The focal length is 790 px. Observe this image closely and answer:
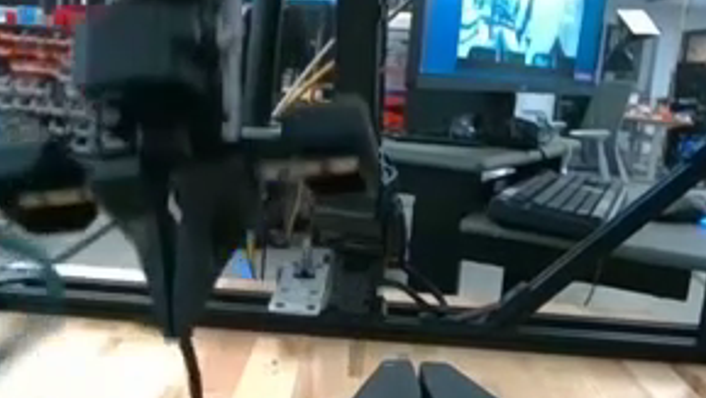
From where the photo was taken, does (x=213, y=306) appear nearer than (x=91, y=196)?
No

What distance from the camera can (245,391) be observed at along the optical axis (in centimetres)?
53.0

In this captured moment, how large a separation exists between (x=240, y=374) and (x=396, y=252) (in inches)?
10.91

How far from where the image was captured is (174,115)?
1.175 ft

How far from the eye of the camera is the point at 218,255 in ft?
1.216

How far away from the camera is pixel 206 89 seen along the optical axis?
0.359 m

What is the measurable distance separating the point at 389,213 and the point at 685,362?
302 mm

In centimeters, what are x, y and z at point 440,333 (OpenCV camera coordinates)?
(7.5, 11.5, 67.1)

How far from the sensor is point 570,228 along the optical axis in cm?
103.6

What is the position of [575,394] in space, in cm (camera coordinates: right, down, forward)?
(16.2, 14.3, 56.9)

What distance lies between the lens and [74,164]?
0.368 m

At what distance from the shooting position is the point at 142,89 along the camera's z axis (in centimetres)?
34.5

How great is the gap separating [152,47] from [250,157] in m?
0.069

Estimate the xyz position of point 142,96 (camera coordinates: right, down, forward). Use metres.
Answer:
(-0.092, -0.044, 0.349)

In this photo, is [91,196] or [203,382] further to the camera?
[203,382]

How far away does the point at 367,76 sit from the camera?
2.104ft

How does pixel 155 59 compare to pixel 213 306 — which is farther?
pixel 213 306

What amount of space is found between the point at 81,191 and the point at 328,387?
9.63 inches

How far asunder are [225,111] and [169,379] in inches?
9.52

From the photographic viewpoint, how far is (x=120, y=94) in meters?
0.347

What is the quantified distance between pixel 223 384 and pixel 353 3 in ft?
1.013
